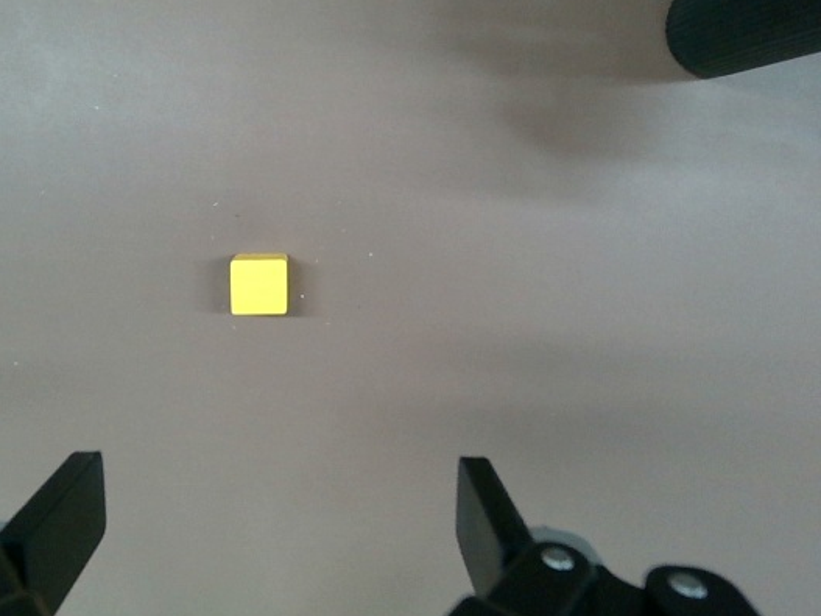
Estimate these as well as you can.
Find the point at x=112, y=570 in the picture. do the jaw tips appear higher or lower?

higher

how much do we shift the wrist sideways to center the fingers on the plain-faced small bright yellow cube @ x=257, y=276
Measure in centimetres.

left: 4.7

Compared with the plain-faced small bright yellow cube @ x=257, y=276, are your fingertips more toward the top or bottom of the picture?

bottom

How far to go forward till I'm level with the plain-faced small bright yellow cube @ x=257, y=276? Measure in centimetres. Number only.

37.8

